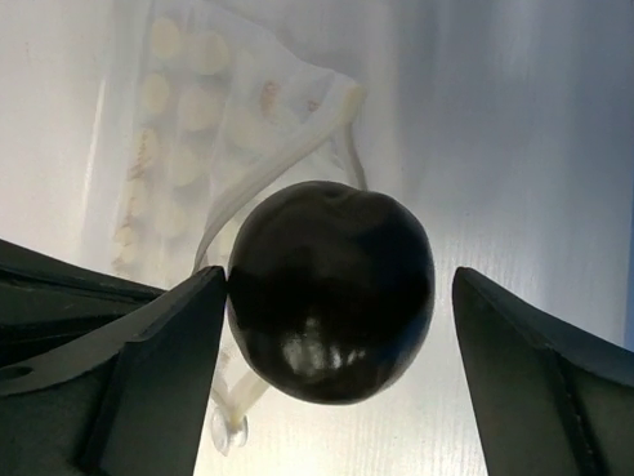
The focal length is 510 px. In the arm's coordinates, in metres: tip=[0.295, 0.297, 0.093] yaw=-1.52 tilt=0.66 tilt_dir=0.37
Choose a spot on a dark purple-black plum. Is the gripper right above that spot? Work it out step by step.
Dark purple-black plum: pixel (327, 310)
Where the gripper would land: (336, 280)
Offset right in the picture ≈ 0.003 m
Offset up in the picture ≈ 0.000 m
Picture right, in the arm's axes = (cos(yaw), sin(yaw)) = (cos(-1.52), sin(-1.52)) = (0.051, -0.999)
Picture up, in the arm's axes = (-sin(yaw), cos(yaw)) = (0.999, 0.051)
Move = offset right · picture right + offset up · picture up = 0.003 · (0.051, -0.999) + 0.000 · (0.999, 0.051) = (0.000, -0.003) m
Goal = tip + move = (0.295, 0.297) + (0.000, -0.003) = (0.295, 0.294) m
Distance to move = √(0.000² + (-0.003)²) = 0.003 m
Lined up (within 0.02 m)? 0.003 < 0.02, so yes
